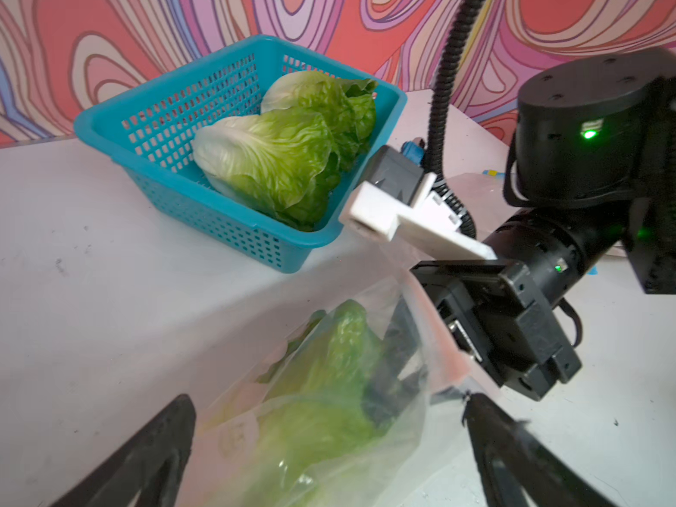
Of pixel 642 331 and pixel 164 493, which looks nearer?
pixel 164 493

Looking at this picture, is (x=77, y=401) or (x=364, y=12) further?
(x=364, y=12)

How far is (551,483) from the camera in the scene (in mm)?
65

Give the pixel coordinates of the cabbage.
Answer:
(317, 425)

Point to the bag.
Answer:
(429, 353)

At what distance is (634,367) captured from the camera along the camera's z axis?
37.1 cm

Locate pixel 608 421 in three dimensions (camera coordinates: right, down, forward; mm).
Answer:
(290, 169, 321)

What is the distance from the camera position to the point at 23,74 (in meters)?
0.34

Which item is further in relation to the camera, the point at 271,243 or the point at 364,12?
the point at 364,12

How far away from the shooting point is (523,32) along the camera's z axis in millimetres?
630

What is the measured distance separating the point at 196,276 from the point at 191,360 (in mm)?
84

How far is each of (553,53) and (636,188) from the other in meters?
0.63

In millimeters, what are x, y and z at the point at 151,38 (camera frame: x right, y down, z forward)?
(-261, -283, 393)

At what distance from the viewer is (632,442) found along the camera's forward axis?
31.4 cm

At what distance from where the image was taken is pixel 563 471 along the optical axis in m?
0.07

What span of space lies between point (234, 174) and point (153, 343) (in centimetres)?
18.1

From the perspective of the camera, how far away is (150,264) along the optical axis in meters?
0.30

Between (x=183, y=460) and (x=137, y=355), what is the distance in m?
0.21

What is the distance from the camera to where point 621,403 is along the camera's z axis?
0.34m
